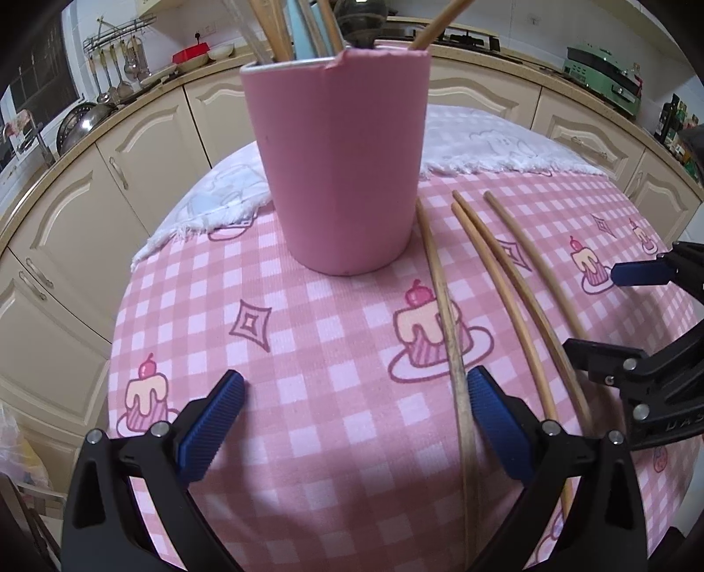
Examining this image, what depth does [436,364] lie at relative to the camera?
11.8 cm

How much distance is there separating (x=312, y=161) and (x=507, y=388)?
0.130m

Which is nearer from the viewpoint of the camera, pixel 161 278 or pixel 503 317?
pixel 503 317

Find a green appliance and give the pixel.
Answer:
[603, 75]

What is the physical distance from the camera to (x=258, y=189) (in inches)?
7.65

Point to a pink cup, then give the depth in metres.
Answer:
[339, 163], 0.092 metres

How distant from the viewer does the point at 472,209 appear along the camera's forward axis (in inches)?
7.01

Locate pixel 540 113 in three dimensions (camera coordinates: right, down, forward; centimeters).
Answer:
(50.5, -49.1, 48.0)

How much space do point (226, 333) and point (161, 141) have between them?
1.069m

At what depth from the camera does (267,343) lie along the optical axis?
0.127 meters

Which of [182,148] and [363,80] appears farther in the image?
[182,148]

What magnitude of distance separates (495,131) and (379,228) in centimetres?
27.4

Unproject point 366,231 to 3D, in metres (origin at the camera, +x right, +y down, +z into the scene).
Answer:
(0.006, -0.029, 0.124)

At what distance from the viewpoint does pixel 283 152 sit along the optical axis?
92 millimetres

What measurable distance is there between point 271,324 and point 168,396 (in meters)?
0.071

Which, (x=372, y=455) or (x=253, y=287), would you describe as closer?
(x=372, y=455)

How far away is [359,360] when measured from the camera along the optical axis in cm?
12.2

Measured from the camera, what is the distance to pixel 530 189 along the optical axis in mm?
196

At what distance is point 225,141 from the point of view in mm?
889

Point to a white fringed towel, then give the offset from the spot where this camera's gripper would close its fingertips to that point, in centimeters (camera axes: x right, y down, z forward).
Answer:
[484, 145], offset (13.8, -19.3, 10.2)
